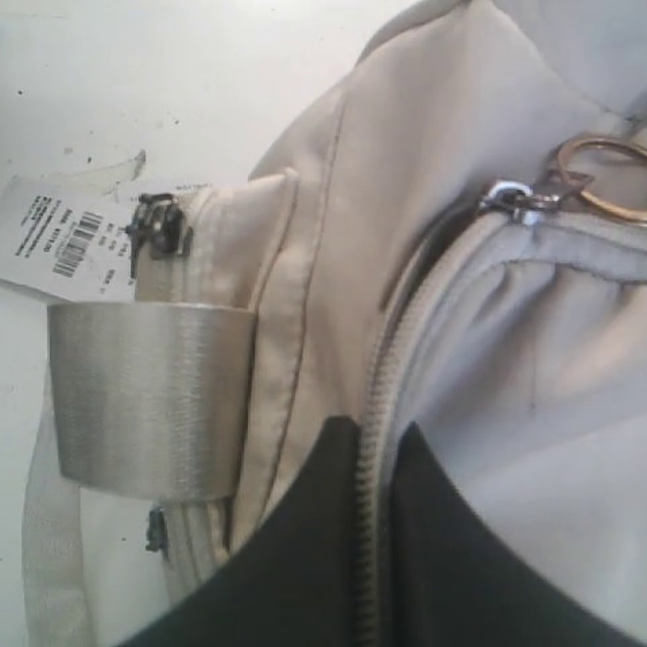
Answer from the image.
the barcode label seen at x=70, y=259 lateral displacement from the gripper axis	Left 4.8 inches
the paper label seen at x=51, y=239 separation from fingertips	8.4 inches
gripper approach distance the barcode label seen at x=70, y=259	6.5 inches
